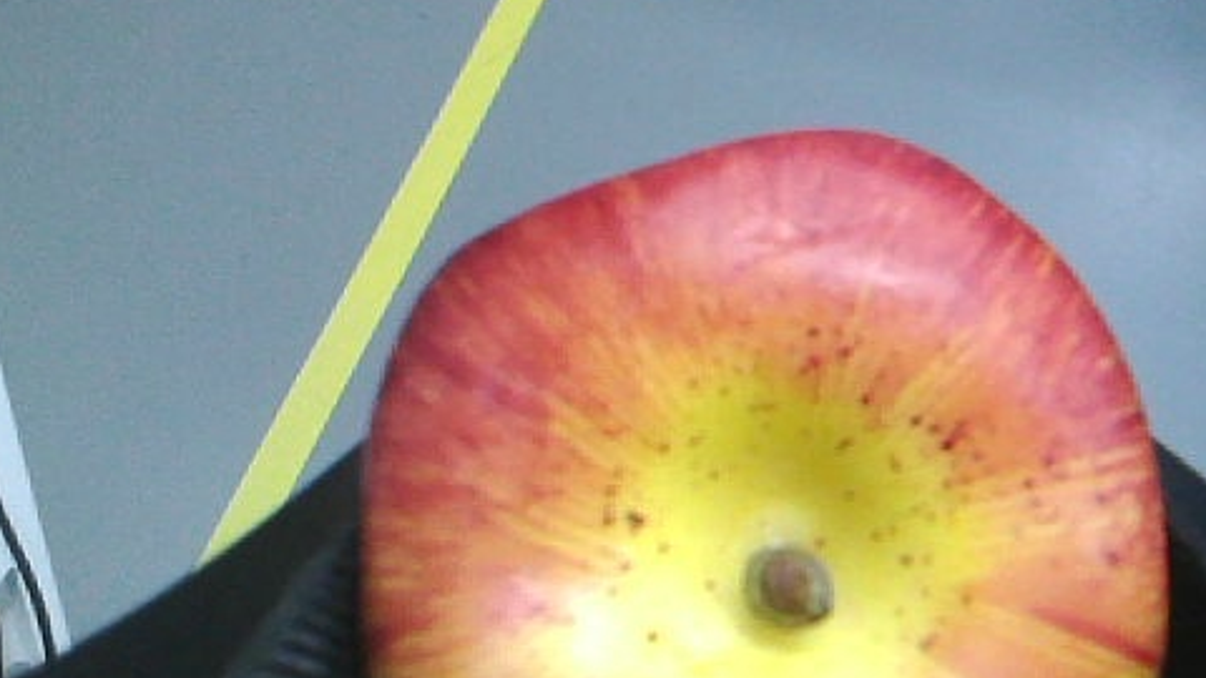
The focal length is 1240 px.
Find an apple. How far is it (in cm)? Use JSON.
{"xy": [765, 518], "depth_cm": 9.8}
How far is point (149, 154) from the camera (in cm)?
152.5
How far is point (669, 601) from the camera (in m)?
0.094
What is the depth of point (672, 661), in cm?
9.4
